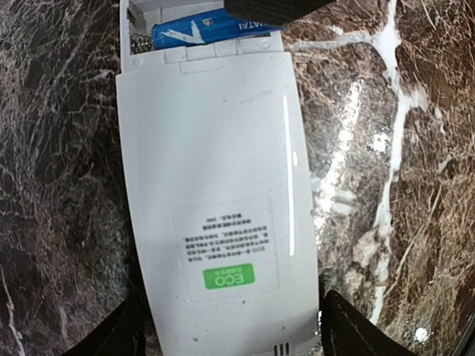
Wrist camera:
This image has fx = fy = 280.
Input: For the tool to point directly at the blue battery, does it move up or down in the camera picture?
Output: Up
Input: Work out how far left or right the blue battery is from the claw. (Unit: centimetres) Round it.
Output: 1 cm left
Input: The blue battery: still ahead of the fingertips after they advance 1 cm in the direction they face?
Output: Yes
